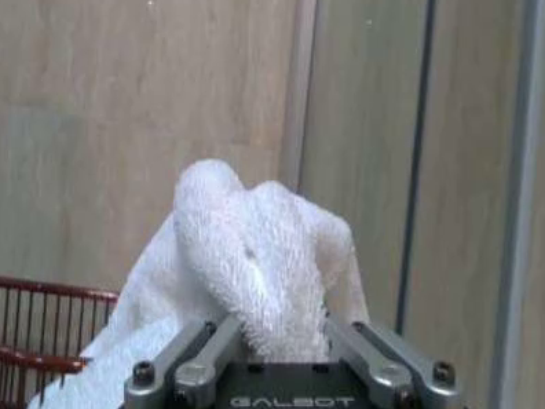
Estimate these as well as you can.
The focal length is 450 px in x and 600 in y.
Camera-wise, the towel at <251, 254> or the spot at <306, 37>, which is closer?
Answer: towel at <251, 254>
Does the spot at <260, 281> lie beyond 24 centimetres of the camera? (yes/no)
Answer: no
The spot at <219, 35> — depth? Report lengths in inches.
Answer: 29.2
